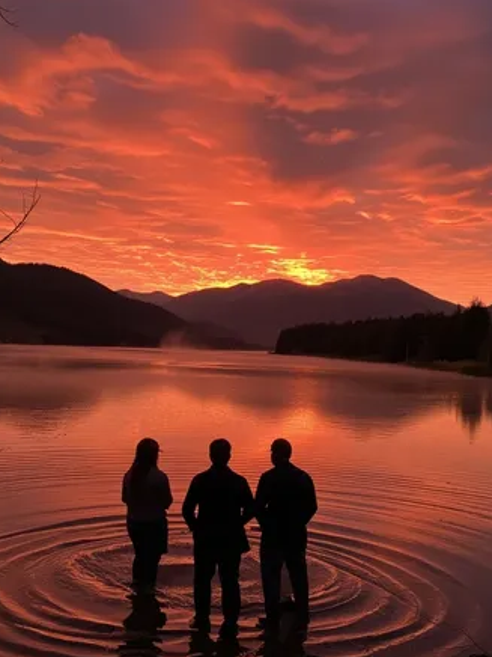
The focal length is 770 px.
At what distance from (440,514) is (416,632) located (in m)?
7.44

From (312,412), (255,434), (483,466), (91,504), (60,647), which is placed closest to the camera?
(60,647)

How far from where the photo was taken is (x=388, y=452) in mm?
26203

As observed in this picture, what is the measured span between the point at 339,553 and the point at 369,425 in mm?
22196

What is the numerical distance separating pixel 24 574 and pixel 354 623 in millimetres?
4846

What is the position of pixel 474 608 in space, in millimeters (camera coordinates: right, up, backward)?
(3208, -3922, -10863)

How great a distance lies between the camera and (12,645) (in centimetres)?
873

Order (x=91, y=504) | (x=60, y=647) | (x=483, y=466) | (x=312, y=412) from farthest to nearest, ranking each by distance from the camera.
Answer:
(x=312, y=412) > (x=483, y=466) > (x=91, y=504) > (x=60, y=647)

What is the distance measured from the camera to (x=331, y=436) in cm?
3033

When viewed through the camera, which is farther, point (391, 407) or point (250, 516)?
point (391, 407)

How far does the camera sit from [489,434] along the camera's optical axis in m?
33.4

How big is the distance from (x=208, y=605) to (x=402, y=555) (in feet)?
15.5

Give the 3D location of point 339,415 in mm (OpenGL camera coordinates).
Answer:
(4788, -4465, -39719)

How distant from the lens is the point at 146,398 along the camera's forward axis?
46.2 meters

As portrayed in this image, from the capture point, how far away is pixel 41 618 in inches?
376

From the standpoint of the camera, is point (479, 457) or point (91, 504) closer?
point (91, 504)

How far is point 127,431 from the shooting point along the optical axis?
2946 centimetres

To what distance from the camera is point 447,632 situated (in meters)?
9.86

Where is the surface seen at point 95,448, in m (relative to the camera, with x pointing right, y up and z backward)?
(-4.79, -3.82, -24.67)

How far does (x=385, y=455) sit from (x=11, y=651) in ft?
60.4

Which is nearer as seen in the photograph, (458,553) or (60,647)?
(60,647)

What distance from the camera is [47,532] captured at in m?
13.9

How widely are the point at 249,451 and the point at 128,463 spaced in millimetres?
4493
